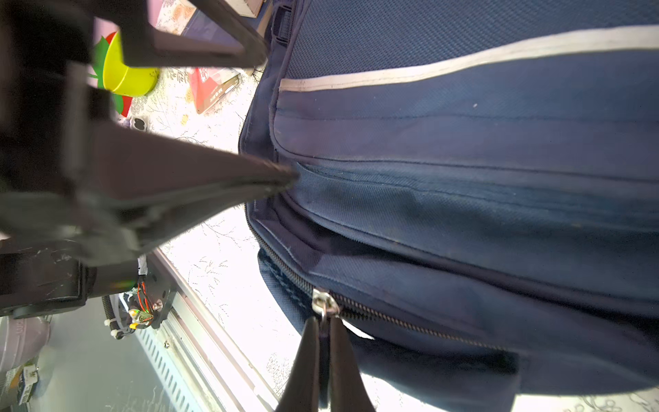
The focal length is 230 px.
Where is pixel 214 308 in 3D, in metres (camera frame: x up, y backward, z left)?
(-0.127, -0.291, 0.141)

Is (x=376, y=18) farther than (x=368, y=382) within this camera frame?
No

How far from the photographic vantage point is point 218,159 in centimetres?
8.2

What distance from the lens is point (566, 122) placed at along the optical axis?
0.234 ft

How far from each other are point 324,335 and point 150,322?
14.65 inches

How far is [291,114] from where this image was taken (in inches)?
6.41

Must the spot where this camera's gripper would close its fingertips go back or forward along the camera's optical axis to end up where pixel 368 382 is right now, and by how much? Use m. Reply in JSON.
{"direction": "forward", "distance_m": 0.095}

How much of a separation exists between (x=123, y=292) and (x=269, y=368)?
0.874 feet

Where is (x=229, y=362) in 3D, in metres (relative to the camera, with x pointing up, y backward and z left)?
(-0.176, -0.268, 0.111)

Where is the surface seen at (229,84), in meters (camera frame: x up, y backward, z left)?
(0.149, -0.316, 0.132)

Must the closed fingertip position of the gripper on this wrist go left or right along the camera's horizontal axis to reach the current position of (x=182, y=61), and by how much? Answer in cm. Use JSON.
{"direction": "left", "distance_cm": 8.0}

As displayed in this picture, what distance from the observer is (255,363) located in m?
0.25

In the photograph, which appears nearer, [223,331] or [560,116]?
[560,116]

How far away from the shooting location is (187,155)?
7.4 cm

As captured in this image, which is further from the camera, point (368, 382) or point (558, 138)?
point (368, 382)

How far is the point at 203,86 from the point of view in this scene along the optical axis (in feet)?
1.11

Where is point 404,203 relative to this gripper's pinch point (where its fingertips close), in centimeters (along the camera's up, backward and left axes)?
(4.9, -0.5, -3.5)

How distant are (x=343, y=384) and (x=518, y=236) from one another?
71mm

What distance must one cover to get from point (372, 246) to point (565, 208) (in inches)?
2.59

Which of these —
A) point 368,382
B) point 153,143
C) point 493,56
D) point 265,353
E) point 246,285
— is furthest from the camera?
point 246,285

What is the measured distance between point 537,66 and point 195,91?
0.40 metres

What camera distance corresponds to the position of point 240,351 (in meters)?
0.26

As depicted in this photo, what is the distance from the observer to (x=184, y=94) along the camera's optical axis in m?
0.38

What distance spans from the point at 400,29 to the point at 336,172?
80 millimetres

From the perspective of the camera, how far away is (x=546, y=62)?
0.252ft

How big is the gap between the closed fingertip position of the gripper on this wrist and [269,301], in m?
0.17

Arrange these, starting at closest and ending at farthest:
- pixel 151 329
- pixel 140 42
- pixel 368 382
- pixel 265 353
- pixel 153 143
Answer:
pixel 153 143 < pixel 140 42 < pixel 368 382 < pixel 265 353 < pixel 151 329
